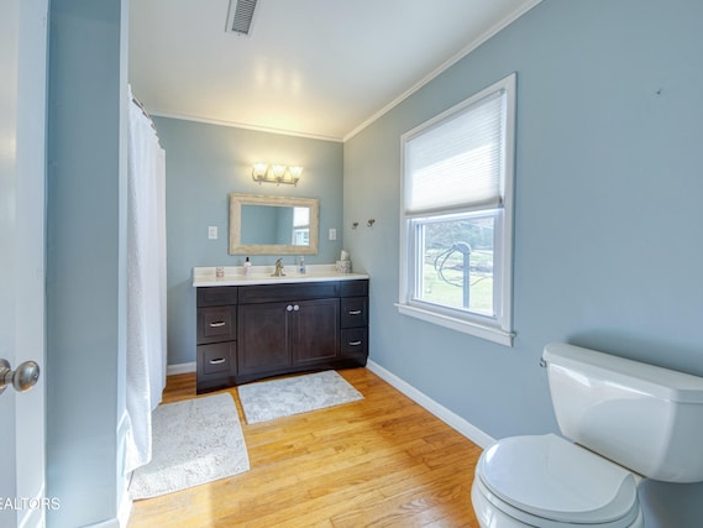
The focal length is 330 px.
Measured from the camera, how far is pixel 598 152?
1.34 m

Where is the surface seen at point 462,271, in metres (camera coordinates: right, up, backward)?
(0.71, -0.05, -2.11)

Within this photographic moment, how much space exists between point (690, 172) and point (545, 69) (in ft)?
2.54

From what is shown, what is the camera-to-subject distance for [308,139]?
336 centimetres

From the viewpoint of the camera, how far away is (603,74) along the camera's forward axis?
1332 mm

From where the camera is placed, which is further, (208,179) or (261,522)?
(208,179)

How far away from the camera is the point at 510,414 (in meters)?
1.71

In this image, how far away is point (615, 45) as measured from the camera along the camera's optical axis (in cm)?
129

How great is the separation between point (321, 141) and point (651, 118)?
275 cm

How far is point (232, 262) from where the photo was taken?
10.2 feet

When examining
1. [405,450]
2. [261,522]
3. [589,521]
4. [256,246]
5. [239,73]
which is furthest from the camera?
[256,246]

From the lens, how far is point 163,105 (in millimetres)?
2679

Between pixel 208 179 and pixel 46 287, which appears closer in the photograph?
pixel 46 287

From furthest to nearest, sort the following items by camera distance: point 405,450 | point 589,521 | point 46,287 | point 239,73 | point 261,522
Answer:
point 239,73 → point 405,450 → point 261,522 → point 46,287 → point 589,521

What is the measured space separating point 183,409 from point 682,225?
2803 mm

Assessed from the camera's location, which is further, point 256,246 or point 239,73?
point 256,246

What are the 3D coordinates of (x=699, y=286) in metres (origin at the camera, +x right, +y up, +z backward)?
(1.13, -0.07, -1.09)

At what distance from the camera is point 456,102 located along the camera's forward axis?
2.04 metres

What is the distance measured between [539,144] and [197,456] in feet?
7.80

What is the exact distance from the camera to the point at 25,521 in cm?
102

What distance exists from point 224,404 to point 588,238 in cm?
241

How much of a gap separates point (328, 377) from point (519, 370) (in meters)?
1.62

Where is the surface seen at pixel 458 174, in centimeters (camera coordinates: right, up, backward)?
(67, 56, -205)
